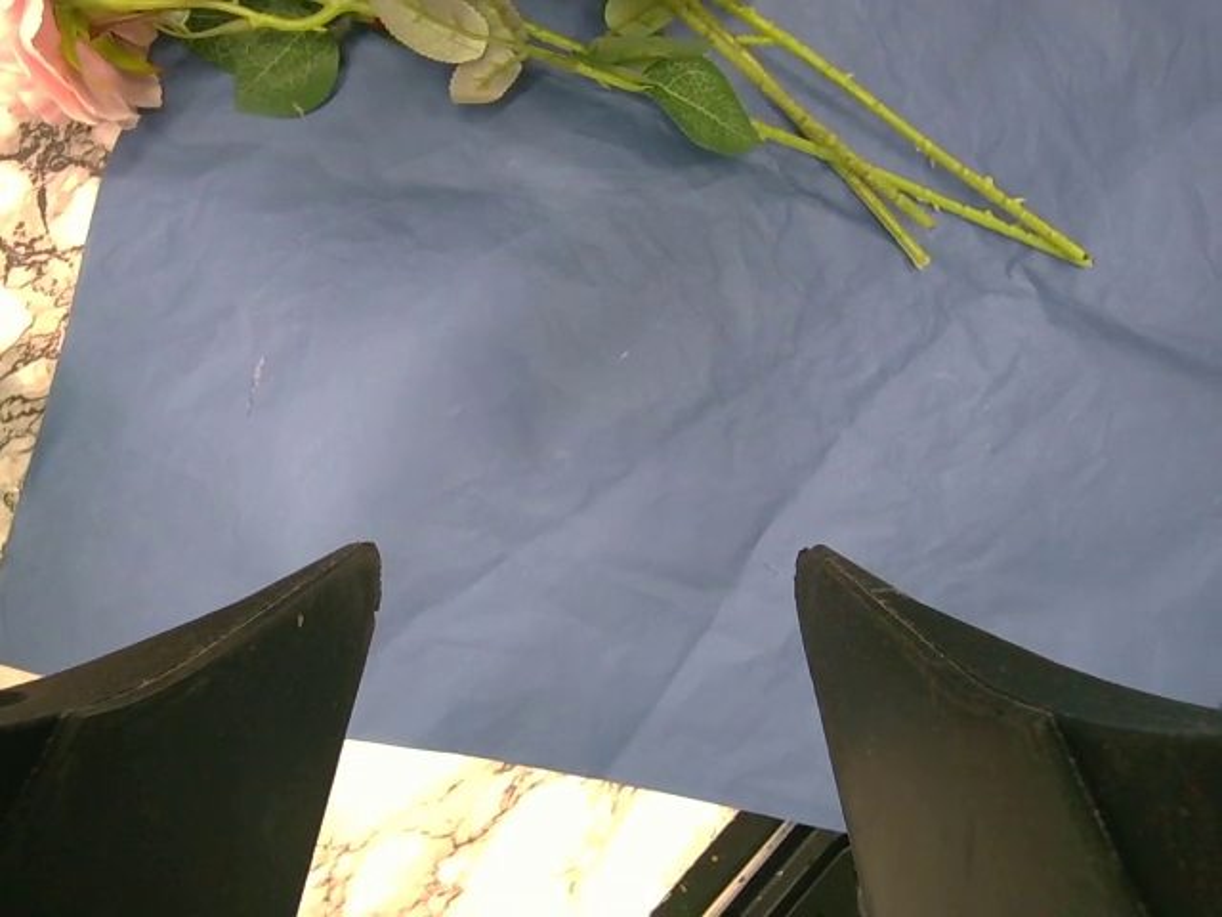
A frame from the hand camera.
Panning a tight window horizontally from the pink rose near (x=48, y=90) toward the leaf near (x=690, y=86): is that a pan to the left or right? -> Right.
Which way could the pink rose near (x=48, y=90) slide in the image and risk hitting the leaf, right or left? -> Right.
